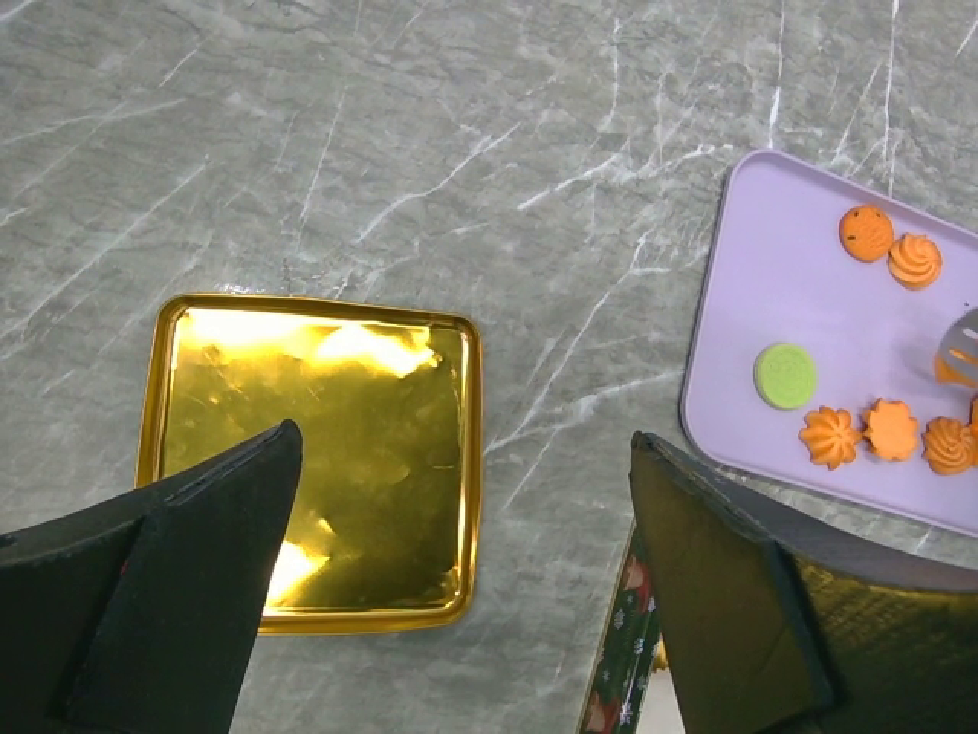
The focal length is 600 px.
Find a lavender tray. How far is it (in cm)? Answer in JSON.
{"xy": [783, 279], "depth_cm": 41.5}
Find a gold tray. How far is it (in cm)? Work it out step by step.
Pixel: (378, 383)
Edges: (303, 632), (315, 300)
Size in the image = √((315 - 303)² + (632 - 300)²) = 332 px
Physical size ≈ 18.0 cm
Distance from the camera = focal length × physical size / size in the image = 600 × 18.0 / 332 = 32.5 cm
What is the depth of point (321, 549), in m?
0.328
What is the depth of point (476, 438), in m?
0.351
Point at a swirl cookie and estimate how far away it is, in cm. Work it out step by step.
Pixel: (914, 259)
Edges: (896, 242), (935, 281)
Size in the image = √((935 - 896)² + (281 - 242)²) = 55 px
Physical size ≈ 4.0 cm
Distance from the camera = focal length × physical size / size in the image = 600 × 4.0 / 55 = 43.6 cm
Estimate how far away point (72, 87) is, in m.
0.325
